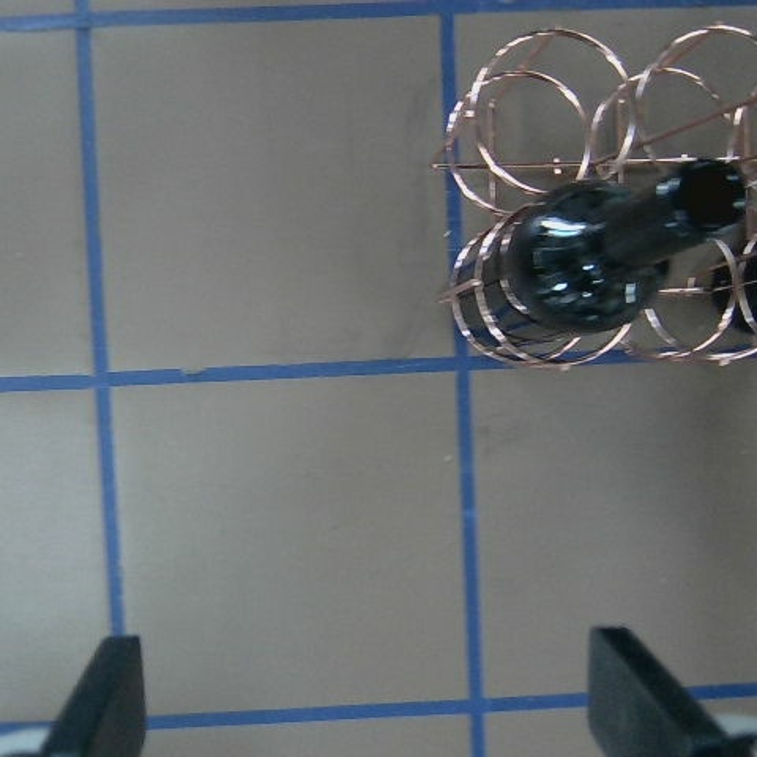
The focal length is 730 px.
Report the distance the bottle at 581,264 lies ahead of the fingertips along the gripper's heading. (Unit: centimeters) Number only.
16.6
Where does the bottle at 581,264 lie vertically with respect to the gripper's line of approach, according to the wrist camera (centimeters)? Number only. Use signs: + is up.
+9.4
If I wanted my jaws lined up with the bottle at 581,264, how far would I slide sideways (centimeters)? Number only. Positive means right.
+10.7
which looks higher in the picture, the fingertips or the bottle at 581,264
the bottle at 581,264
